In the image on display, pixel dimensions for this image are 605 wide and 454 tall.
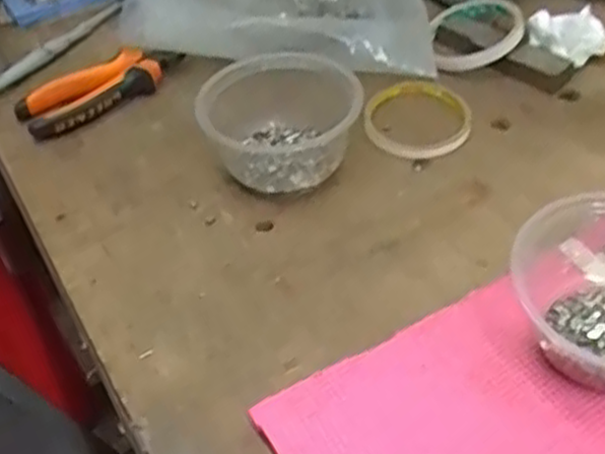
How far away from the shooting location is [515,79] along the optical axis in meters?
0.65

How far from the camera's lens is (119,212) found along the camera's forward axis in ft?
1.89

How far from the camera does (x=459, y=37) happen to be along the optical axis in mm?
691

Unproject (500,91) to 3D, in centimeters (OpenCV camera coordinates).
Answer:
(15.9, -10.8, 64.2)

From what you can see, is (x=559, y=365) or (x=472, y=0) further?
(x=472, y=0)

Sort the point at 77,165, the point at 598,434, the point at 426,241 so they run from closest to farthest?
the point at 598,434 < the point at 426,241 < the point at 77,165

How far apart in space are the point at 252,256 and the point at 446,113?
0.20 m

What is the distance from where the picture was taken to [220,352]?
0.49 meters

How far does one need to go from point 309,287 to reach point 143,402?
0.13 m

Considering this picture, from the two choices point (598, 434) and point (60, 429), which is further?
point (60, 429)

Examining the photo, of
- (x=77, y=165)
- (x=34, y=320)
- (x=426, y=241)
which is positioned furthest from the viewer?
(x=34, y=320)

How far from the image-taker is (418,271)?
0.52m

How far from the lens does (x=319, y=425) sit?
42.7 cm

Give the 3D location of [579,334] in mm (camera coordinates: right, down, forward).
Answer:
(151, 59, 437)

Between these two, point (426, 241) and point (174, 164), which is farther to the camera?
point (174, 164)

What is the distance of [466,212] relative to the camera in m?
0.56

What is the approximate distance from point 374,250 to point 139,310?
0.16m

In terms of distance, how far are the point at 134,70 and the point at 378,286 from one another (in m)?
0.30

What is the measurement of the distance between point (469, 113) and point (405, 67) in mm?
71

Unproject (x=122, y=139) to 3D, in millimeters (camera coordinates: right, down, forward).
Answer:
(-144, -70, 639)

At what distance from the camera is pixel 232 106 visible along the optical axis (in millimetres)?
585

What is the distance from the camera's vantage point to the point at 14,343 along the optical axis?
1.27 m
